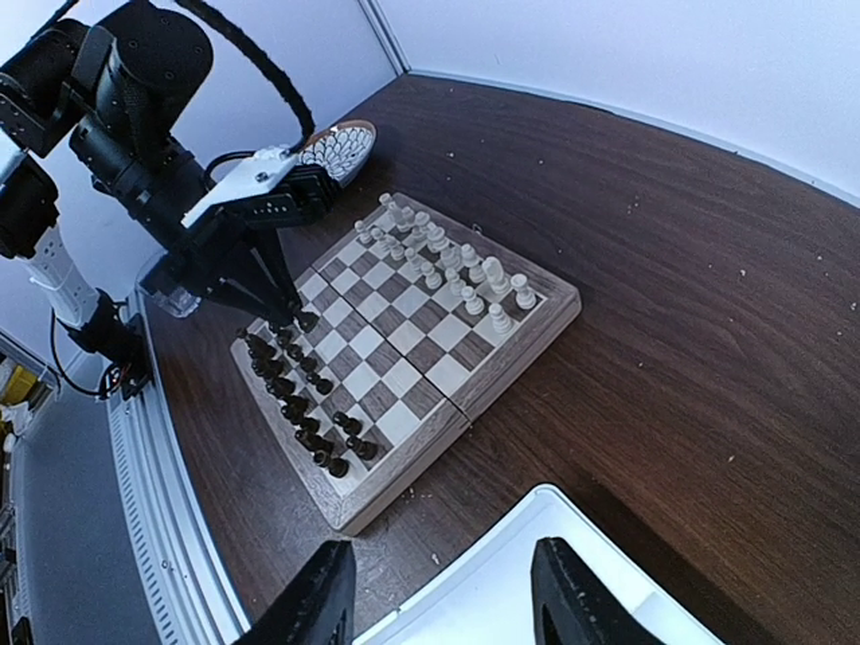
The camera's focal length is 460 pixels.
how far sideways is the white tray at 476,604 from the tool tip Best guess: 2.6 cm to the right.
How much lateral travel brings the tool tip in line with the board at 417,368? Roughly 2.0 cm to the left for the board at 417,368.
Please report the left/right offset of the dark pawn at 366,450 from the gripper. From here, 6.0 cm to the left.
Tell me whether the jaws would still fall short of the white tray at 476,604 once pushed 6.1 cm along their axis. Write 1 for yes and 0 for no. 1
What is the vertical displacement of the white tray at 476,604 from the gripper axis in the end effector's frame? The white tray at 476,604 is 21.3 cm down.
